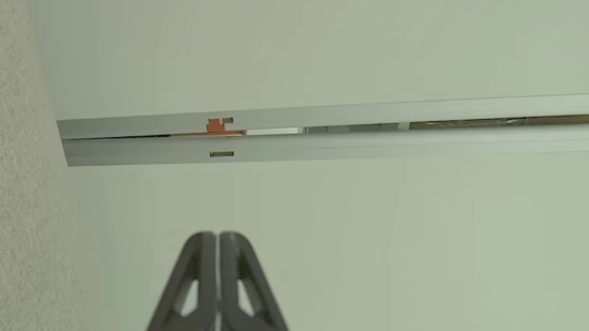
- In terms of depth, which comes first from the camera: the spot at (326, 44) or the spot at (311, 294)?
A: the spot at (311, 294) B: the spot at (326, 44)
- B
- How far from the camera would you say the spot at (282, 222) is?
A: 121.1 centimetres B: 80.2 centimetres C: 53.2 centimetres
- B
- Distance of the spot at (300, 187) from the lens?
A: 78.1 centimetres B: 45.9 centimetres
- A
